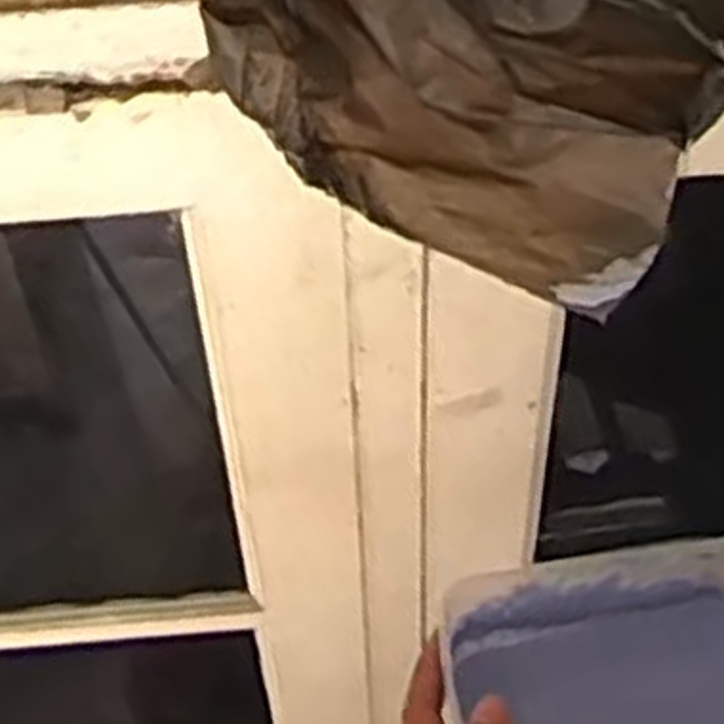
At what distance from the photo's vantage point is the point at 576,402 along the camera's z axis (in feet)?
3.61

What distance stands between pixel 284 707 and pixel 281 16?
54.6cm

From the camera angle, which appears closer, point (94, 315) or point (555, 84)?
point (555, 84)

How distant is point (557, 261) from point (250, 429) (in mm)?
225

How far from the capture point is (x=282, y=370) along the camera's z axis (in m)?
0.60

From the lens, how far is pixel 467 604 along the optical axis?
1.929 ft

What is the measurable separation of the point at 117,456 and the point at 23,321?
114 millimetres

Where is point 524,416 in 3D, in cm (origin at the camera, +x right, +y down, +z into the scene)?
(8.0, 2.7, 63.7)

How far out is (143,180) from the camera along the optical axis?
509mm

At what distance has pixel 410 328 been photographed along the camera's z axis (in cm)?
58.6

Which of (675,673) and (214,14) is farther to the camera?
(675,673)

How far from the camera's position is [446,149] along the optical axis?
45.8 cm

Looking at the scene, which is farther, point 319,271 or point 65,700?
point 65,700

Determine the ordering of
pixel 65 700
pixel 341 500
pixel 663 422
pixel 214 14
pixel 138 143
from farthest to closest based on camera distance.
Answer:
1. pixel 65 700
2. pixel 663 422
3. pixel 341 500
4. pixel 138 143
5. pixel 214 14

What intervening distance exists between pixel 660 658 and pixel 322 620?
22.3 cm

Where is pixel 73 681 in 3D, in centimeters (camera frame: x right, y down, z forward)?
(-38.6, 42.7, 175.8)

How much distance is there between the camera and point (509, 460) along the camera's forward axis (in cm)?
66.4

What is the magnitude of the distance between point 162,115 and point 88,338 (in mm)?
140

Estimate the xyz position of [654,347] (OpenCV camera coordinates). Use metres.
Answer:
(0.243, -0.012, 1.081)

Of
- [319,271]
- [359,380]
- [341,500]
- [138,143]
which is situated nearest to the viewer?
[138,143]

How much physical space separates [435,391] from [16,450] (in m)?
0.21

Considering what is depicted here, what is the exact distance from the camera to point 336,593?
0.75 meters

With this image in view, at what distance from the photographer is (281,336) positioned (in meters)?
0.58
